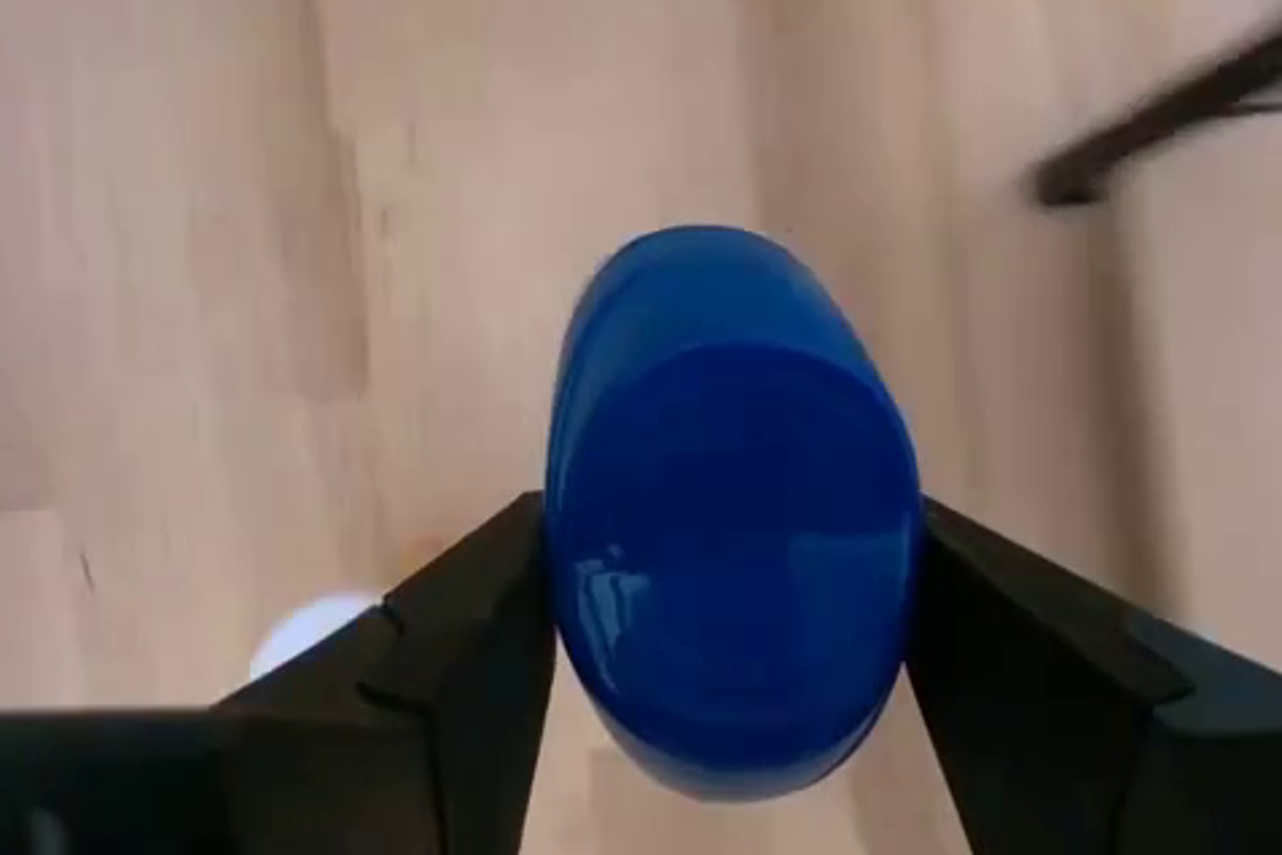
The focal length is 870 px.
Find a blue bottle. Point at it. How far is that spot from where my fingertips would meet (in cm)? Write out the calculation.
Where the fingertips would meet: pixel (734, 526), depth ~ 10.9 cm
Blue bottle: pixel (732, 487), depth ~ 8.5 cm
Ahead = object depth - fingertip depth = 8.5 - 10.9 = -2.4 cm
Right of the fingertips ~ -0.3 cm
Down from the fingertips ~ -0.8 cm
Straight-line distance = sqrt(ahead**2 + right**2 + down**2) = sqrt((-2.4)**2 + (-0.3)**2 + (-0.8)**2) = 2.5 cm
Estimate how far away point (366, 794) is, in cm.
4.9
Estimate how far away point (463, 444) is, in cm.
24.1
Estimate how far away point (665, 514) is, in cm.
8.5
